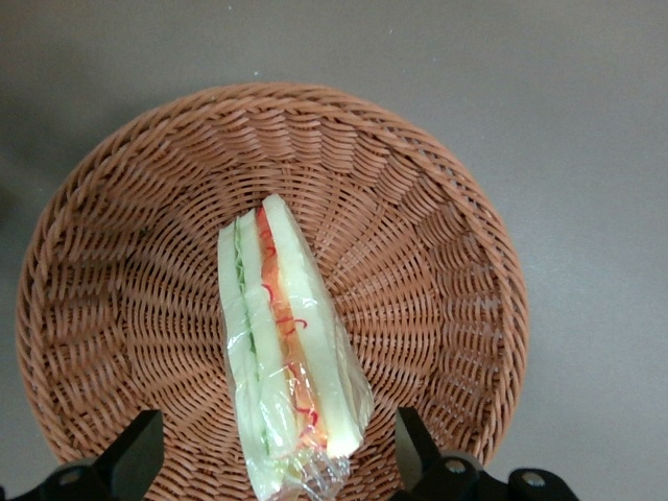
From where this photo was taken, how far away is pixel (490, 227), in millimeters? Roughly 222 millimeters.
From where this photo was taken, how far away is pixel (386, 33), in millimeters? Roughly 261 millimeters.
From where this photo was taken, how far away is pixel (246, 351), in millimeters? Roughly 188 millimeters.
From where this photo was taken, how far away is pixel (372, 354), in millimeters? Roughly 269 millimeters.
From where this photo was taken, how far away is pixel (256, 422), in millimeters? Roughly 168 millimeters.
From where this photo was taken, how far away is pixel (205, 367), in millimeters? Roughly 274 millimeters.
